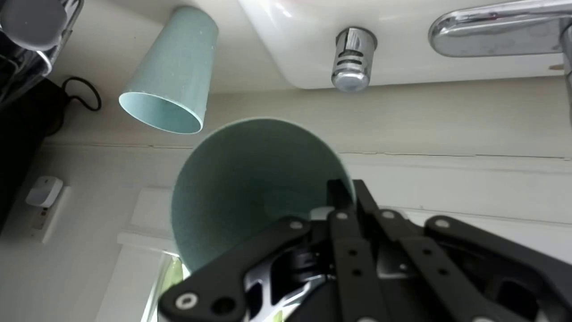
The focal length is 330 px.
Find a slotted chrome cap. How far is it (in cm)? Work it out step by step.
Location: (353, 60)
Endpoints: (350, 91), (358, 27)
Span in pixels = sqrt((358 - 350)^2 + (91 - 27)^2) = 64 px
True span: about 6.7 cm
Distance from the camera = focal length * true span / span in pixels = 330 * 6.7 / 64 = 34.5 cm
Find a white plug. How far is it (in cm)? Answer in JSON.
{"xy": [44, 191], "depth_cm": 64.5}
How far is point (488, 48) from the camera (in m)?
0.321
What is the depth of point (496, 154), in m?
0.366
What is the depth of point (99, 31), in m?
0.452
